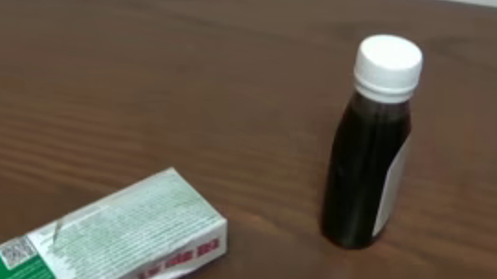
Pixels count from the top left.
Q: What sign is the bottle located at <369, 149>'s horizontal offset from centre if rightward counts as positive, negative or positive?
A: Positive.
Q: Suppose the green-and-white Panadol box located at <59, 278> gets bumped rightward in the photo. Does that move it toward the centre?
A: Yes.
